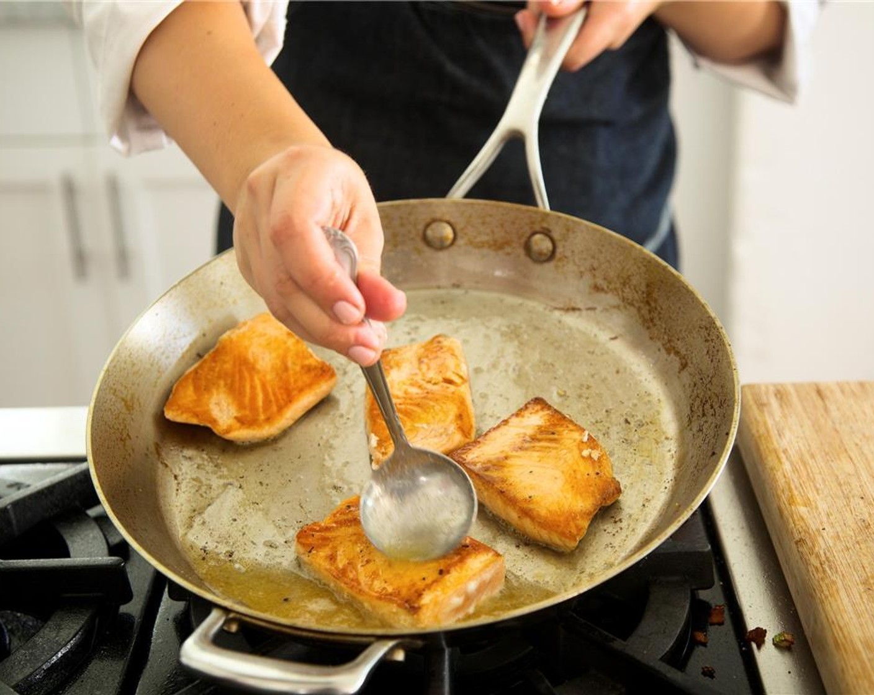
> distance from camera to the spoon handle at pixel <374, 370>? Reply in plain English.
In this image, the depth of the spoon handle at pixel <374, 370> is roughly 654mm.
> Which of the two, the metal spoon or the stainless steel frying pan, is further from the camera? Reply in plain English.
Measured from the camera, the farther of the metal spoon and the stainless steel frying pan is the stainless steel frying pan.
